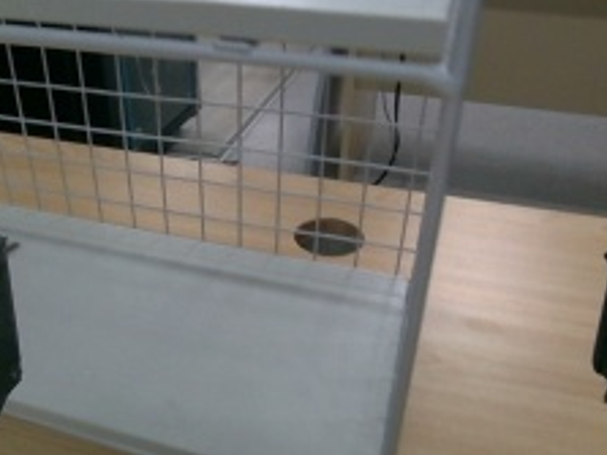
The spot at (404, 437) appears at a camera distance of 283 mm.
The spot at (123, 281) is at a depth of 352 mm.
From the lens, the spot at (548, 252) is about 413 mm away.
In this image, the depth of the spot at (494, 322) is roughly 351 mm.
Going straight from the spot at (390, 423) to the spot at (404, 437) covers 68 mm.
